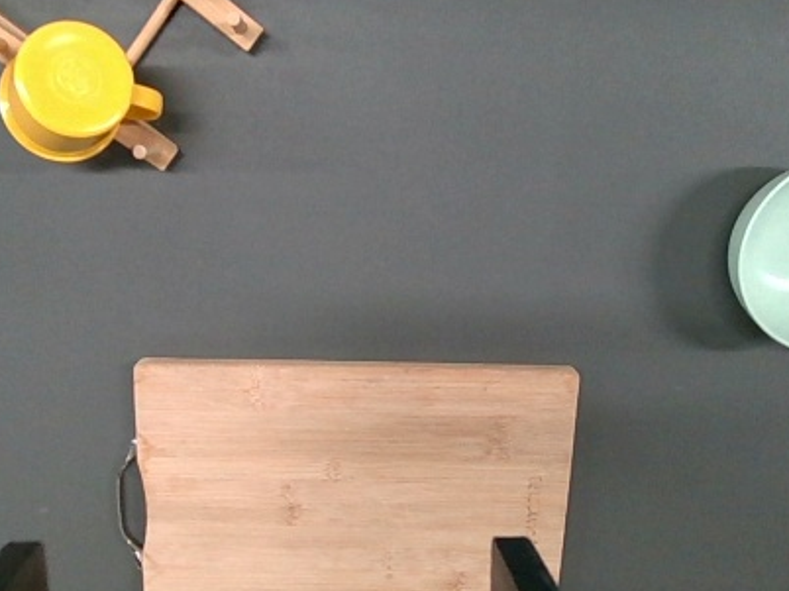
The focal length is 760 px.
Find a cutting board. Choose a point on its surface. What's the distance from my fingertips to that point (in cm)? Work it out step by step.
Where the fingertips would meet: at (272, 588), depth ~ 16.4 cm
Cutting board: at (328, 499), depth ~ 58.8 cm
Ahead = object depth - fingertip depth = 58.8 - 16.4 = 42.4 cm
Right of the fingertips ~ 1.7 cm
Down from the fingertips ~ 9.1 cm
Total distance = sqrt(ahead**2 + right**2 + down**2) = sqrt(42.4**2 + 1.7**2 + 9.1**2) = 43.4 cm
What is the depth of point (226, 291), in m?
0.56
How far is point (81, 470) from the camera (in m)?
0.60
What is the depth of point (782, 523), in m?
0.60
